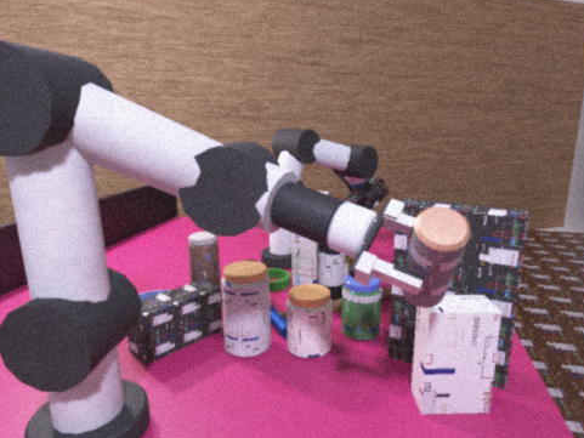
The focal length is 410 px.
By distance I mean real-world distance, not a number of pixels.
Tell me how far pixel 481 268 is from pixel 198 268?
0.59 meters

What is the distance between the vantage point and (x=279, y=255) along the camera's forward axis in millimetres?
1140

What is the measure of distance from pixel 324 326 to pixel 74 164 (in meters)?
0.45

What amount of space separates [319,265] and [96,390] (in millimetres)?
519

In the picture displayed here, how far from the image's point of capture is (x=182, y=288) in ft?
2.61

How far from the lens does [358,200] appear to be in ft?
4.47

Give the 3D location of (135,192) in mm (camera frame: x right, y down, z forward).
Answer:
(-541, -92, 1464)

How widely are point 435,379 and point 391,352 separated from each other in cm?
14.9

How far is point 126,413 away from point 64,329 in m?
0.16

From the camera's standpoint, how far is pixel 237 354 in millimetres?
718

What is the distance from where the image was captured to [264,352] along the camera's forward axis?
0.74 m

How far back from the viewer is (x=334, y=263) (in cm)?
90.4

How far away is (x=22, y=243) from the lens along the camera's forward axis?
1.522 feet

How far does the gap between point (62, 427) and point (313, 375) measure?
34.8cm

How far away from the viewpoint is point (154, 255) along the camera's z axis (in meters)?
1.26

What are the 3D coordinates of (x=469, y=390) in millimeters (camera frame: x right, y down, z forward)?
(247, 238, 565)

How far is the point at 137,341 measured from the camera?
71.4 cm

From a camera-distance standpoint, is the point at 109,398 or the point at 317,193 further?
the point at 109,398

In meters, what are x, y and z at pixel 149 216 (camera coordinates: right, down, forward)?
(-0.522, -0.008, 1.558)
